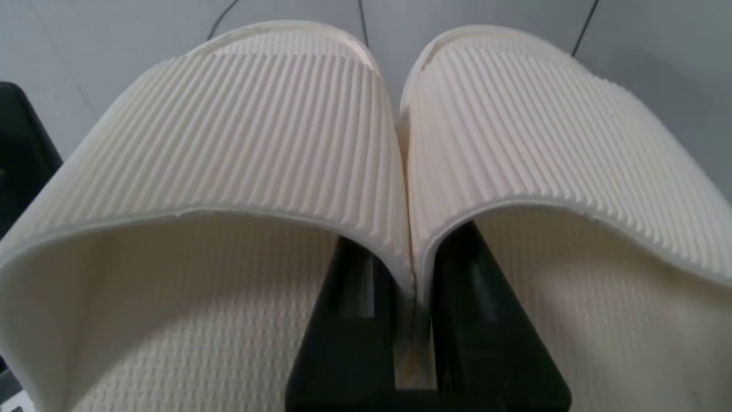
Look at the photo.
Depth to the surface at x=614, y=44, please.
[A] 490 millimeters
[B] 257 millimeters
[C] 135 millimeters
[B]
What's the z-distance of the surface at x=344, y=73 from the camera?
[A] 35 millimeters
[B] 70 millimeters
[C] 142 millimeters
[C]
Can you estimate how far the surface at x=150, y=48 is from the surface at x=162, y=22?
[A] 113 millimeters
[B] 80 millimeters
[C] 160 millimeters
[B]
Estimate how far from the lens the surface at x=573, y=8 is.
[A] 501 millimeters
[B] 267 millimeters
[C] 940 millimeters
[B]
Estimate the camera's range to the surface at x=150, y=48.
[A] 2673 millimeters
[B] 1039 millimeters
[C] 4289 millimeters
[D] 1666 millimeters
[B]
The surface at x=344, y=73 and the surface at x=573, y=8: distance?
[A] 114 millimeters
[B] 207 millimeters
[B]
